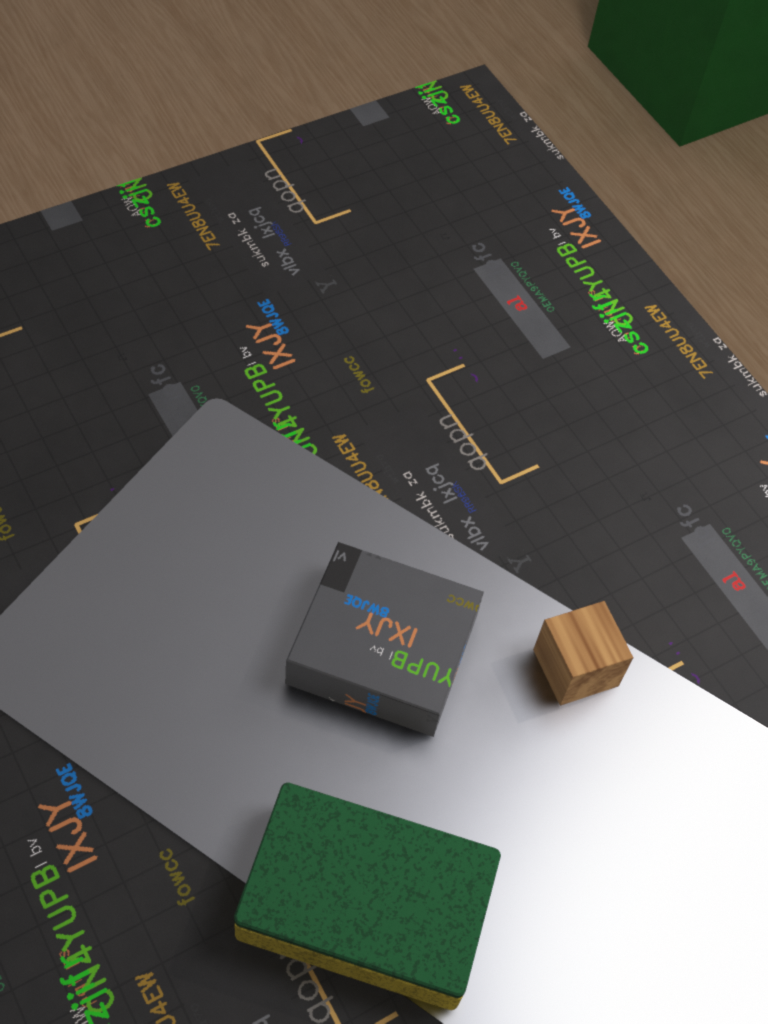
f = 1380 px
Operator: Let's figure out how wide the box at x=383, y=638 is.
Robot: It measures about 81 millimetres.
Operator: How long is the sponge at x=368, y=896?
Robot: 106 millimetres, roughly.
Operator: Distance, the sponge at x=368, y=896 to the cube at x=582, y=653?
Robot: Roughly 162 millimetres.
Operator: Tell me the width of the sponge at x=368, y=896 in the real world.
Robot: My estimate is 73 millimetres.
